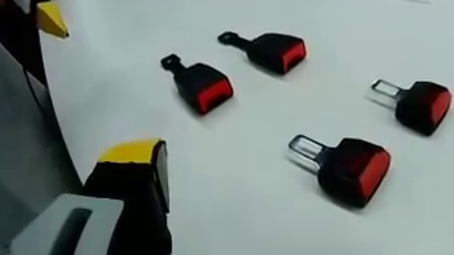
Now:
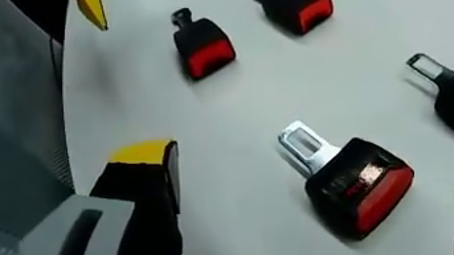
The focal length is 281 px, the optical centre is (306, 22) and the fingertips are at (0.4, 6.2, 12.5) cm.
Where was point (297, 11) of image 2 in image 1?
[280, 55]
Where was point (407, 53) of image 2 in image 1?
[369, 80]
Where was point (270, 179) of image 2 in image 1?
[286, 178]
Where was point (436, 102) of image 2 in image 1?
[395, 112]
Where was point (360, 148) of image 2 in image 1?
[350, 144]
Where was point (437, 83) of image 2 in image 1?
[395, 99]
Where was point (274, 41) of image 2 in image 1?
[261, 80]
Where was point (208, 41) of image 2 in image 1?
[210, 82]
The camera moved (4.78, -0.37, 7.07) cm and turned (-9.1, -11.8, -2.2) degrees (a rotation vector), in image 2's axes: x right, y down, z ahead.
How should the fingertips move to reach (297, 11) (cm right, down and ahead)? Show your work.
In image 1: (280, 55)
Lens distortion: small
Corrected for the turn = (280, 55) rotated by (9.1, 11.8, 2.2) degrees = (338, 10)
Disparity in x = 338 - 297 = 41 px
Pixels from centre = 338 - 306 = 32 px
Depth = (focal length * move right - pixels from centre * move ahead) / disparity = (281 * 4.78 - 32 * 7.07) / 41 = (1343.18 - 226.24) / 41 = 1116.94 / 41 = 27.2 cm
Right of the camera = (x - centre x) * depth / focal length = (297 - 306) * 27.2 / 281 = -0.9 cm
Down from the camera = (y - centre y) * depth / focal length = (11 - 22) * 27.2 / 281 = -1.1 cm
From the fingertips = (right, down, depth) - fingertips = (-0.9, -1.1, 27.2) - (0.4, 6.2, 12.5) = (-1.3, -7.3, 14.7) cm
Would closing now pinch that exact spot? no
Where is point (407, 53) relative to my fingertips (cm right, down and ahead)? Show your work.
In image 1: (369, 80)
Lens distortion: too large to triangulate
Depth ~ 24.0 cm
Right of the camera ~ 9.0 cm
Down from the camera ~ 2.8 cm
From the fingertips = (right, down, depth) - fingertips = (9.0, 2.8, 24.0) - (0.4, 6.2, 12.5) = (8.6, -3.4, 11.5) cm
Would closing now pinch that exact spot? no
